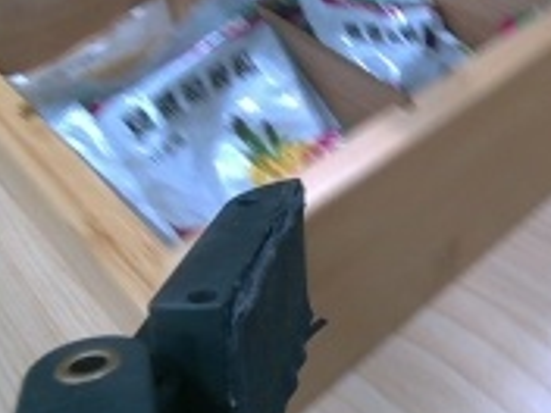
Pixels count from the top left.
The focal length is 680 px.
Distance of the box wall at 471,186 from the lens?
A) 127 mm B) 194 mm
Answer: B
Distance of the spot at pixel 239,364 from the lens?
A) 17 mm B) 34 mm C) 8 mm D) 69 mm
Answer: D
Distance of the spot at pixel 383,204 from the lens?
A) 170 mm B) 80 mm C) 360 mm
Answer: A
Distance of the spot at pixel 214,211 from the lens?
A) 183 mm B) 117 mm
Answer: A
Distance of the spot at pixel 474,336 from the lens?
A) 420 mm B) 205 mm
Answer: B
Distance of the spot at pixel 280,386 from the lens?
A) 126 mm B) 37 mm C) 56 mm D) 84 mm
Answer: D
